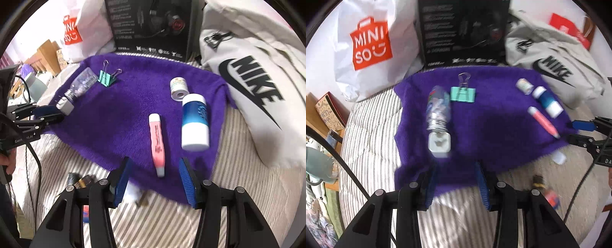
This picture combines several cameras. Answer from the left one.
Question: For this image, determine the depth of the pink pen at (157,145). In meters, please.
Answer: Roughly 0.15 m.

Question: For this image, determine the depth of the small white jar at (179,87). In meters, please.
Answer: Roughly 0.17 m.

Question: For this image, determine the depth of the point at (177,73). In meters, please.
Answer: Roughly 0.20 m.

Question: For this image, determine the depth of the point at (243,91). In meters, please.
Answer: Roughly 0.14 m.

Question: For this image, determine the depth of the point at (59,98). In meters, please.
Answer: Roughly 0.19 m.

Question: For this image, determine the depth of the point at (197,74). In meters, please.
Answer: Roughly 0.19 m.

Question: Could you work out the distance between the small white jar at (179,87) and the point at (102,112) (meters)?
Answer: I'd say 0.14 m.

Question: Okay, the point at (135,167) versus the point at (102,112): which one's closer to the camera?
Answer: The nearer one is the point at (135,167).

